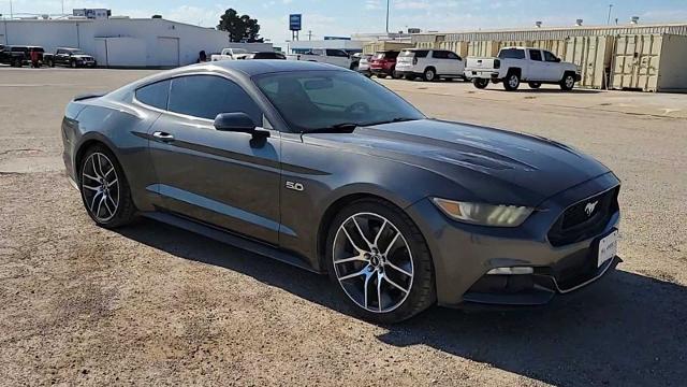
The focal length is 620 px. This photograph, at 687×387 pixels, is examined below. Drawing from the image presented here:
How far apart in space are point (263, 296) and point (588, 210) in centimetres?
205

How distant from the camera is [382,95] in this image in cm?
505

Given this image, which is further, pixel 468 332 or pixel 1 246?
pixel 1 246

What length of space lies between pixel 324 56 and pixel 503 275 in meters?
41.6

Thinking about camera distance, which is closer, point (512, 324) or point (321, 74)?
point (512, 324)

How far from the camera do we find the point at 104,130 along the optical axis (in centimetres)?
513

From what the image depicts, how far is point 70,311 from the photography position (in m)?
3.73

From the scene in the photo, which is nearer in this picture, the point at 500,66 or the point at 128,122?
the point at 128,122

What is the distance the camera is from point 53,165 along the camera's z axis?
26.5 ft

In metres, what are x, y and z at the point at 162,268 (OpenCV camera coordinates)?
(-1.31, 0.54, 4.50)

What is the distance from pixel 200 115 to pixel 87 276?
1384 millimetres

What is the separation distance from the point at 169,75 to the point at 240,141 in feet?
4.08

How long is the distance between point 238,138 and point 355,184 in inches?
42.6

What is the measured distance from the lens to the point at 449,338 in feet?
11.4

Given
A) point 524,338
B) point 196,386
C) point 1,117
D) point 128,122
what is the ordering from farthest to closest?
point 1,117 → point 128,122 → point 524,338 → point 196,386

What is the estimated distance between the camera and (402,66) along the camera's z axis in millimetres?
35000

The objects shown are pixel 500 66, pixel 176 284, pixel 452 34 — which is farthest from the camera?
pixel 452 34

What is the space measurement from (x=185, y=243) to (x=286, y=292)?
4.43 feet

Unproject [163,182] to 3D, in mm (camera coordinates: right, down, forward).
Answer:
(-1377, -86, 4770)

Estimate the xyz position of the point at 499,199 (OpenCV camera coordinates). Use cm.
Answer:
(81, 3, 323)

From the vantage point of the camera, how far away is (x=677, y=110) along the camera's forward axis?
18.9 metres

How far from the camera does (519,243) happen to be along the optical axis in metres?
3.17

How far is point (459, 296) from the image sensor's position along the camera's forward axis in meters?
3.29
